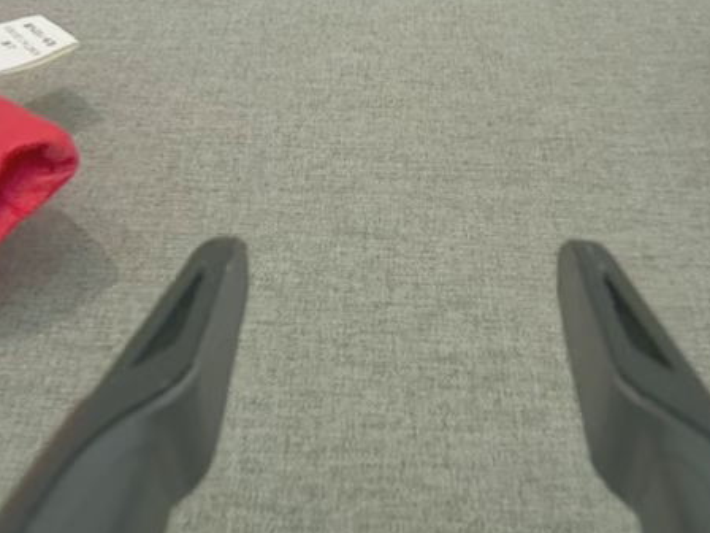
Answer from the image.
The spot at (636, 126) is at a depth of 23 cm.
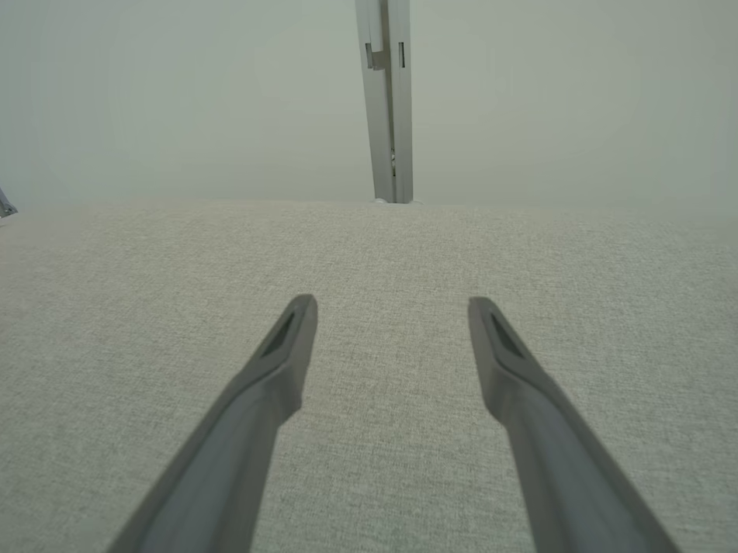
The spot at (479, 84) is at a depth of 59 cm.
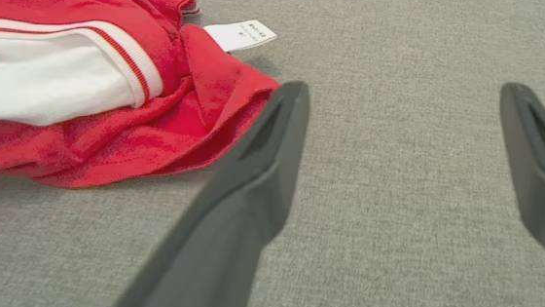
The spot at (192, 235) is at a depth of 7 cm.
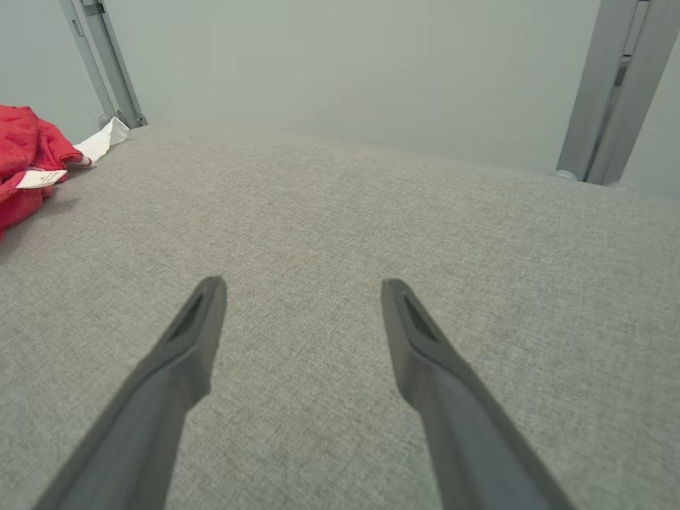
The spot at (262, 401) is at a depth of 15 cm.
